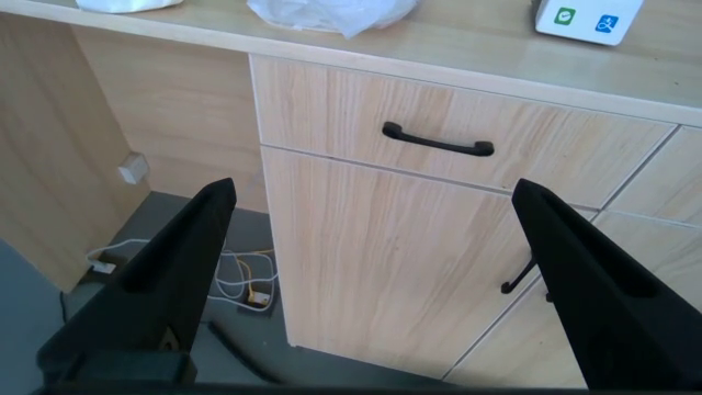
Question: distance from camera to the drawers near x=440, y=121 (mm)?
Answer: I'd say 384 mm.

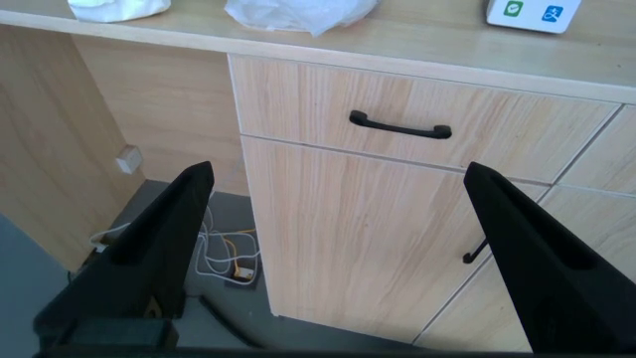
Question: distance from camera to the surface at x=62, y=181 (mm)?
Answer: I'd say 1002 mm.

